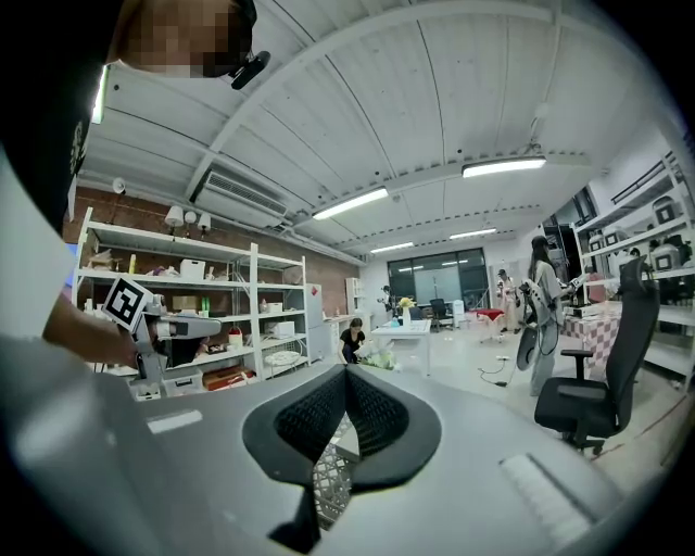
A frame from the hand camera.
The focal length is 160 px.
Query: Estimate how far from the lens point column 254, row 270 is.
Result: 207 centimetres
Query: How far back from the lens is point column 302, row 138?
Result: 144 centimetres
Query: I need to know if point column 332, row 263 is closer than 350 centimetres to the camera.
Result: no
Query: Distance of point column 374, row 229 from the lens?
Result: 412 centimetres
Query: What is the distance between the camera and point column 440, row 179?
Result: 188 centimetres
